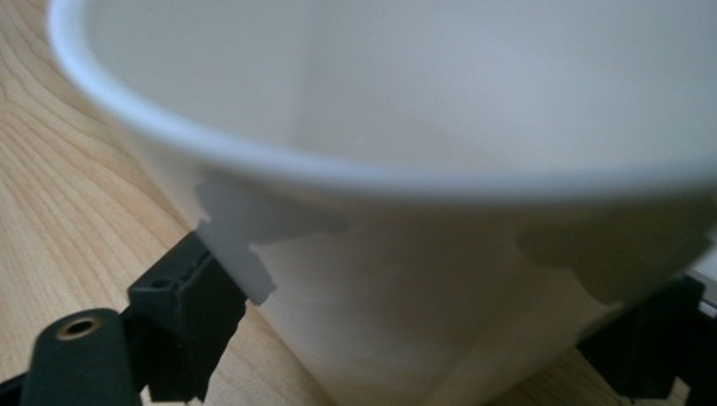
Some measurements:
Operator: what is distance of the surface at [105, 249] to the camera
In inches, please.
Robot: 5.6 in
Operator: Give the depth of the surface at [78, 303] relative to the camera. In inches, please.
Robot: 5.1 in
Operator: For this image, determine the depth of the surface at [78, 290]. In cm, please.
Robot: 13.2 cm
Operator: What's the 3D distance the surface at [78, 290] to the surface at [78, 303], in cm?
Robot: 0.6 cm
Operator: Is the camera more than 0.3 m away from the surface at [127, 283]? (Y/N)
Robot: N
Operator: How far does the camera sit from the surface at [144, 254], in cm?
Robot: 13.9 cm
